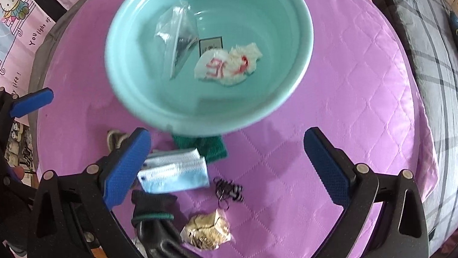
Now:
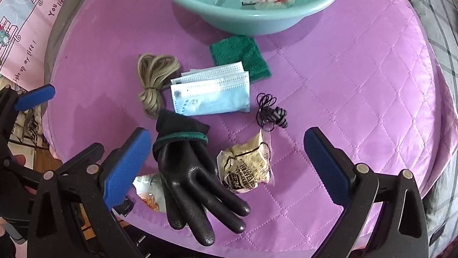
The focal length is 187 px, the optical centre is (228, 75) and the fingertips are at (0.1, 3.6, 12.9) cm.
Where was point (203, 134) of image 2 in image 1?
[168, 214]
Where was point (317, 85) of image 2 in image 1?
[276, 160]
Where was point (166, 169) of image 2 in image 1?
[143, 241]
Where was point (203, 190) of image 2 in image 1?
[173, 254]
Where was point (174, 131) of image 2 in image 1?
[145, 212]
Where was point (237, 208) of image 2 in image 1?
out of view
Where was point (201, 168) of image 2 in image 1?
[170, 239]
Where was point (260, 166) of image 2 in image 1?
[218, 237]
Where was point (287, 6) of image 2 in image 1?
[247, 75]
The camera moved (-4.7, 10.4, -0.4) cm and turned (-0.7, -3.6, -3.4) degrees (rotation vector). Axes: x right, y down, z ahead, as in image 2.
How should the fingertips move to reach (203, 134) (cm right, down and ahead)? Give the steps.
Same point in image 1: (168, 214)
Lens distortion: too large to triangulate
Depth by eye ≈ 18.4 cm
Right of the camera ≈ -2.6 cm
Down from the camera ≈ 6.1 cm
Offset = (right, down, depth) - fingertips = (-2.6, 6.1, 18.4) - (0.1, 3.6, 12.9) = (-2.7, 2.5, 5.5) cm
Would the fingertips close on that exact spot? no
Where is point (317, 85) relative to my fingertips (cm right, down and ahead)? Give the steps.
Same point in image 1: (276, 160)
Lens distortion: too large to triangulate
Depth by eye ≈ 23.2 cm
Right of the camera ≈ 12.0 cm
Down from the camera ≈ 1.4 cm
Offset = (right, down, depth) - fingertips = (12.0, 1.4, 23.2) - (0.1, 3.6, 12.9) = (11.9, -2.2, 10.3) cm
Would the fingertips close on that exact spot? no
